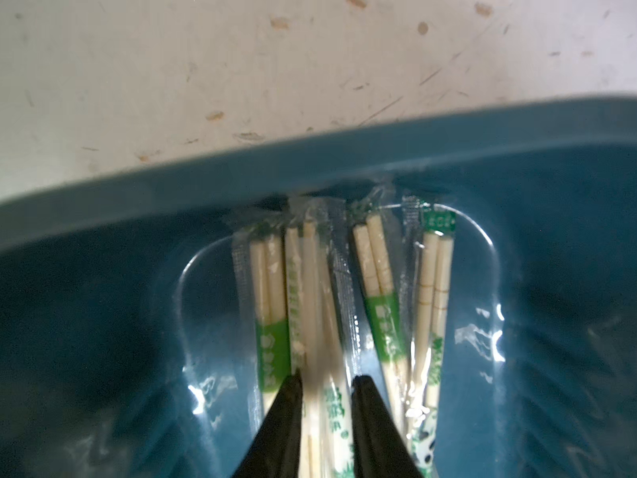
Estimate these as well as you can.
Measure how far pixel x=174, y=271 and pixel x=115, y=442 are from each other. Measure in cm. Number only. 5.1
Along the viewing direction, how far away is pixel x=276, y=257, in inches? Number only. 3.4
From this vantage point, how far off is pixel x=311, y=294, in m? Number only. 0.087
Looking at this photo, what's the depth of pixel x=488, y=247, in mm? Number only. 97
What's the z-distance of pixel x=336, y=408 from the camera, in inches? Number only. 3.6
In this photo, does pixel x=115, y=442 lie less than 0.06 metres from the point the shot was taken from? no
